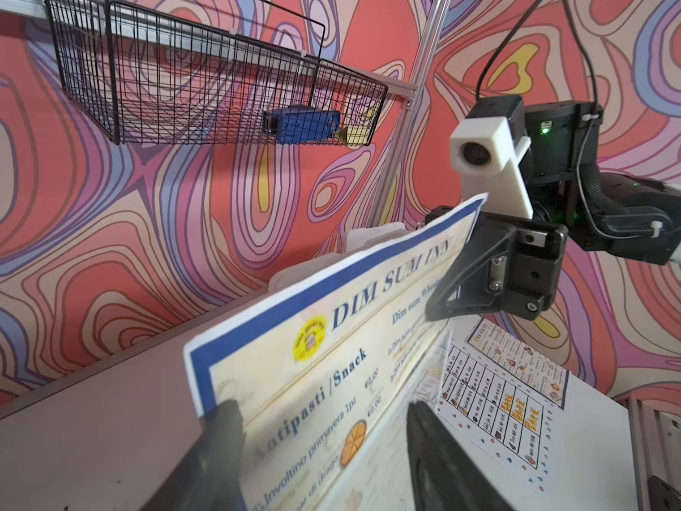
Query: How far from the surface at x=180, y=63 is the surface at x=600, y=489?
[a] 87.6 centimetres [b] 41.4 centimetres
Result: a
Query: How far from the surface at x=677, y=182 is the surface at x=585, y=337?
[a] 34.7 centimetres [b] 56.5 centimetres [c] 150.2 centimetres [d] 92.1 centimetres
Result: a
Query: How far from the surface at x=611, y=371 is the surface at x=401, y=448?
[a] 147.5 centimetres [b] 76.4 centimetres [c] 39.6 centimetres [d] 284.6 centimetres
Result: b
Query: In terms of depth, which comes first from the camera: the surface at x=180, y=63 or the surface at x=677, y=182?
[a] the surface at x=180, y=63 [b] the surface at x=677, y=182
Result: a
Query: farther from camera: the surface at x=401, y=448 than the surface at x=600, y=489?
[a] No [b] Yes
Result: a
